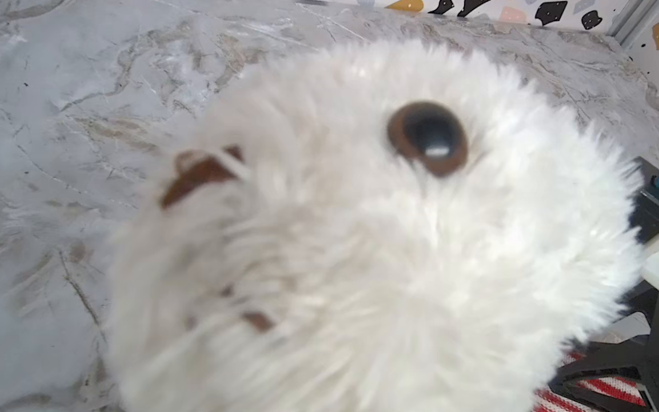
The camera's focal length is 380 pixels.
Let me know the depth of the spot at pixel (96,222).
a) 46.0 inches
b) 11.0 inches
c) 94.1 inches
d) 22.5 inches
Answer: b
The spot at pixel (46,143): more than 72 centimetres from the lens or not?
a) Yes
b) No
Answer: b
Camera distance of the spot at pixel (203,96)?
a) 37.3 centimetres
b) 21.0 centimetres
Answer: a
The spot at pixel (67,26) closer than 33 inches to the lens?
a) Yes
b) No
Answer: a
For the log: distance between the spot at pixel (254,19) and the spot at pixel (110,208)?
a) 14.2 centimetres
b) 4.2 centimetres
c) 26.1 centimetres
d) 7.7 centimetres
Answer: c
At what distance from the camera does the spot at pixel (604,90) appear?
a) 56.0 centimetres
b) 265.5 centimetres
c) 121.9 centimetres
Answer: a
